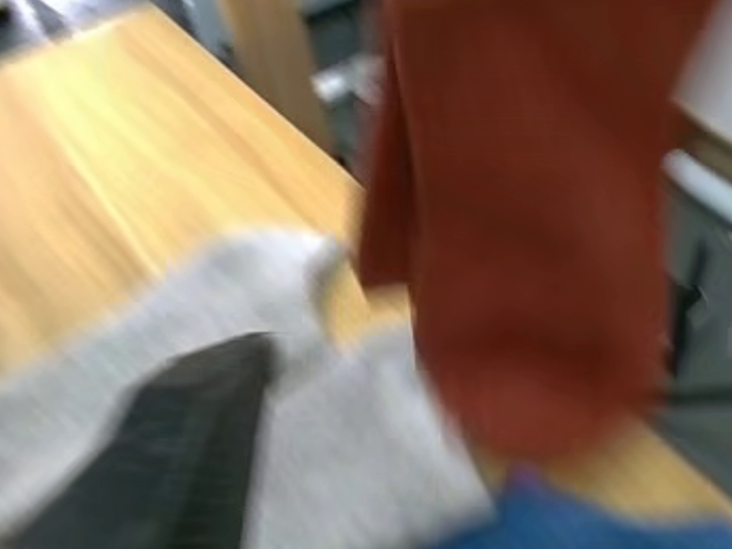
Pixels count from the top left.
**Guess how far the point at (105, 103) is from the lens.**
The depth is 0.509 metres.

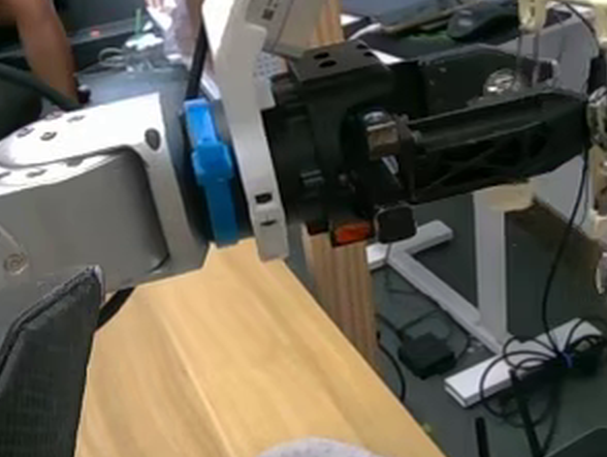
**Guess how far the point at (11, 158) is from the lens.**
The depth is 0.252 metres.

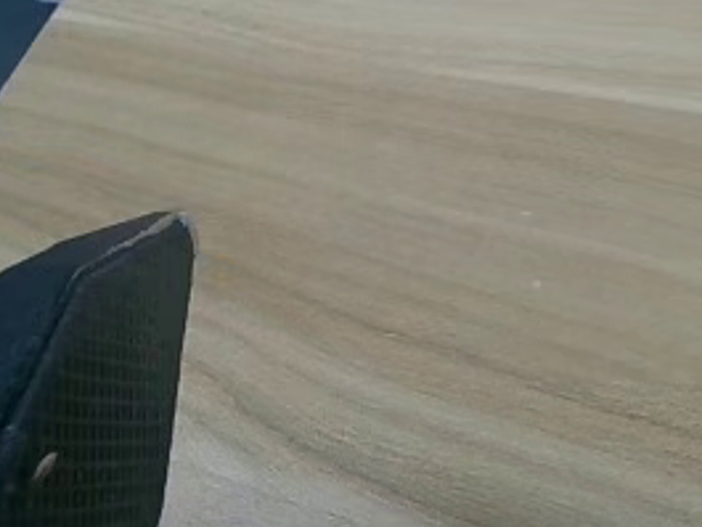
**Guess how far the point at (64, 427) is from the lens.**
The depth is 0.078 metres.

